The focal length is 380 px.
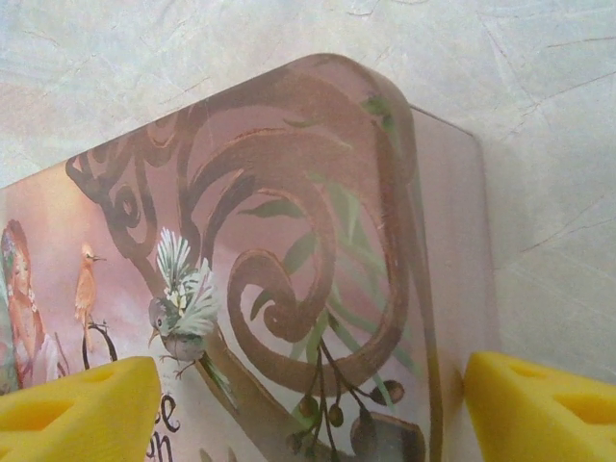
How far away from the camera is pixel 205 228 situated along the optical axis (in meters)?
0.087

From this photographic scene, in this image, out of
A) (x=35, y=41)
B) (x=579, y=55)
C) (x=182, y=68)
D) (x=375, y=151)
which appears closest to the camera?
(x=375, y=151)

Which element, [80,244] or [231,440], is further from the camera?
[80,244]

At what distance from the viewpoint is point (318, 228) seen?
0.229ft

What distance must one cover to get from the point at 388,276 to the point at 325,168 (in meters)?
0.022

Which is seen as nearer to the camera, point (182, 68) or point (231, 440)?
point (231, 440)

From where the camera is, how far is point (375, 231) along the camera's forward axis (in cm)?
6.3

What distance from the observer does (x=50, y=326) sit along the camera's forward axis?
0.148 m

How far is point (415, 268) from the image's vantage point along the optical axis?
0.065 meters

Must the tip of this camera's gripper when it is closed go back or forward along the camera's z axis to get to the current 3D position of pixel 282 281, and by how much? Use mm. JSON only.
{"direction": "back", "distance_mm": 18}

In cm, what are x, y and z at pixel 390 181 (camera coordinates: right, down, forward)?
(1.4, -0.8, 6.2)

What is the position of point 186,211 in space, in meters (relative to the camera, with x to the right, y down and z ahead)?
(-0.028, -0.005, 0.090)

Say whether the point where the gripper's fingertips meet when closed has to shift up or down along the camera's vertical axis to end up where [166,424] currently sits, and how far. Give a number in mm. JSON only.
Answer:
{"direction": "down", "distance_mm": 18}

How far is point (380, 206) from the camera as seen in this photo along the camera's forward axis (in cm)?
6.3

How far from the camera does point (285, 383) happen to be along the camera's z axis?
0.252 ft

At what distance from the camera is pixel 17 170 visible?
388 mm

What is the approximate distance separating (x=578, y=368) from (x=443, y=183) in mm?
82

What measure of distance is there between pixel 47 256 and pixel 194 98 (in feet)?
0.374

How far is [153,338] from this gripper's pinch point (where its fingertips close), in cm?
4.5

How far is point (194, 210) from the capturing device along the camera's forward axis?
8.9 cm

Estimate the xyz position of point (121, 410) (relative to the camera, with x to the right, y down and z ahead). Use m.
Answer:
(-0.038, 0.037, 0.079)

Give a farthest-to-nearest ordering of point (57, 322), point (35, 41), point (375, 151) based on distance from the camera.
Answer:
point (35, 41)
point (57, 322)
point (375, 151)

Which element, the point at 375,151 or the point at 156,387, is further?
the point at 156,387

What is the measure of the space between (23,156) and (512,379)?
1.483 ft

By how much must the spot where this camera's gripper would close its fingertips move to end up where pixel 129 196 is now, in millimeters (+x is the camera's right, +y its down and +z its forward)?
(-50, -45, 12)

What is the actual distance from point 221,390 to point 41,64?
366 mm

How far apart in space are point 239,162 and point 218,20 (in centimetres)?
15.1
